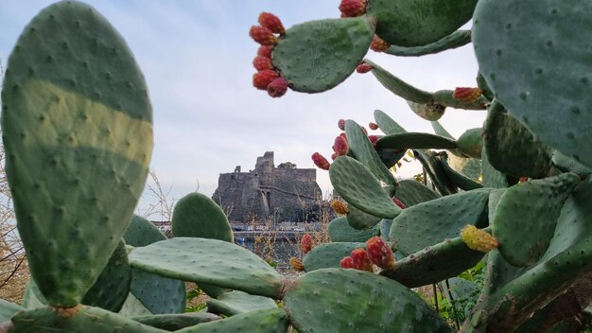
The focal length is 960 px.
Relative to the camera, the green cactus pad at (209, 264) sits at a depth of 196.3 centimeters.
